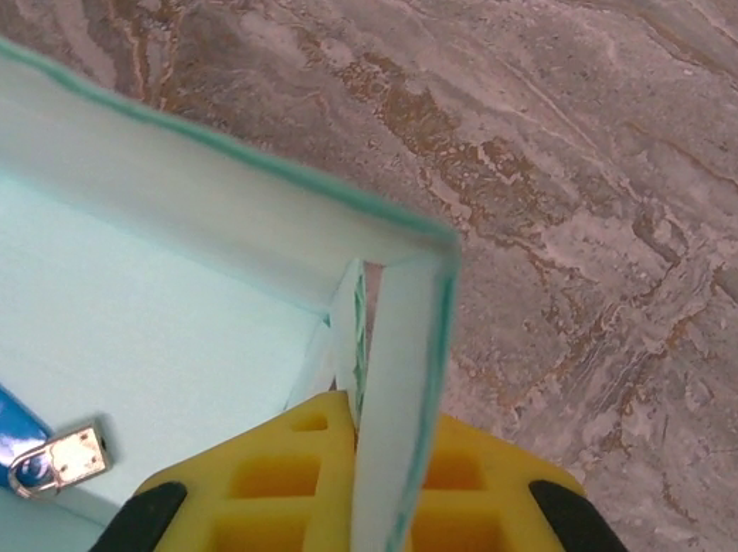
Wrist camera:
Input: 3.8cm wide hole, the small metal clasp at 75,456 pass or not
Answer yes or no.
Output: yes
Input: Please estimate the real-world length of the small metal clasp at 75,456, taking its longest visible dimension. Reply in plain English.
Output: The estimated length of the small metal clasp at 75,456 is 3.3cm.
